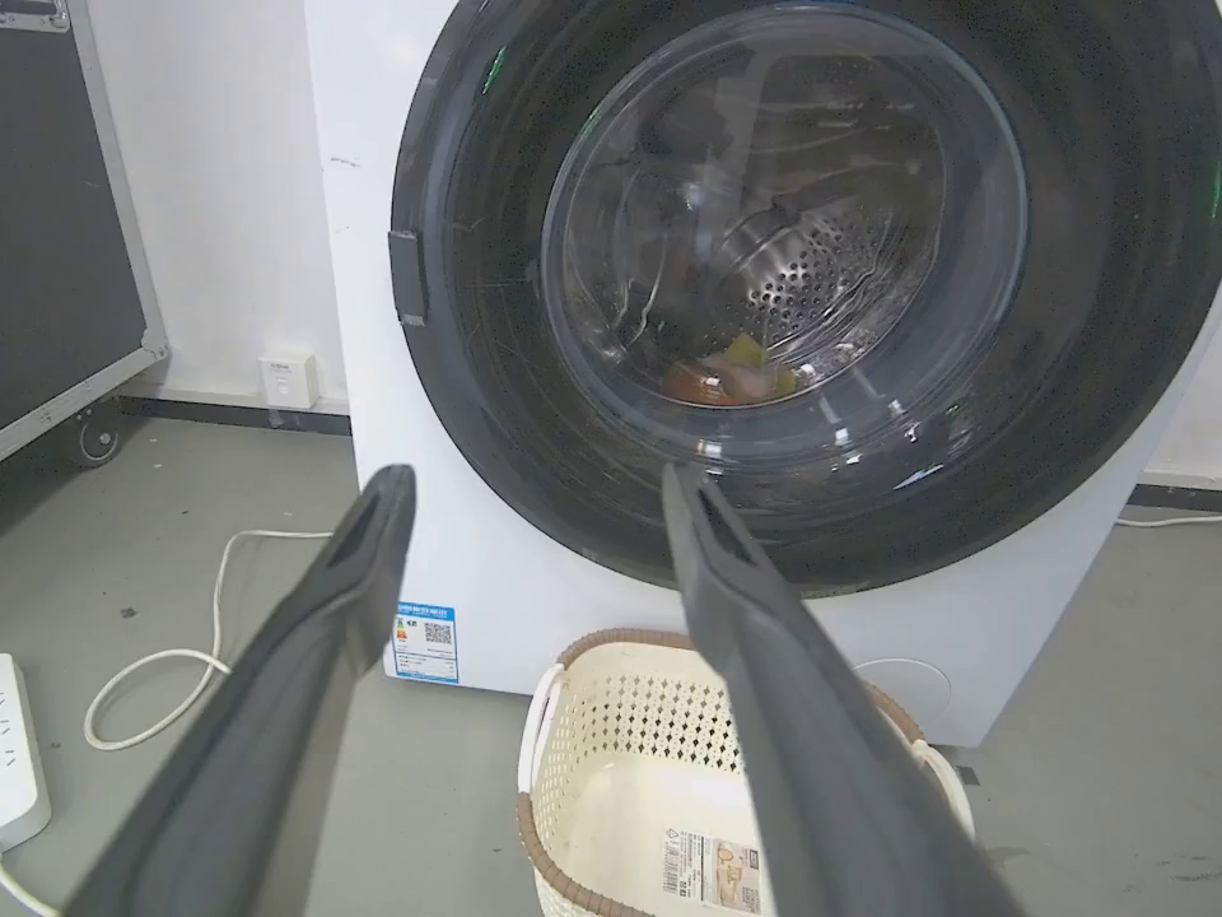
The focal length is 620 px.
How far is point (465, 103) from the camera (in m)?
0.37
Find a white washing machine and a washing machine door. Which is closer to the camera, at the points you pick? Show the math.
White washing machine: pixel (500, 597), depth: about 59.0 cm
Washing machine door: pixel (1123, 319), depth: about 35.8 cm
Depths: 35.8 < 59.0
Closer: washing machine door
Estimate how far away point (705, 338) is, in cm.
47.7
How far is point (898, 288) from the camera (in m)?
0.43
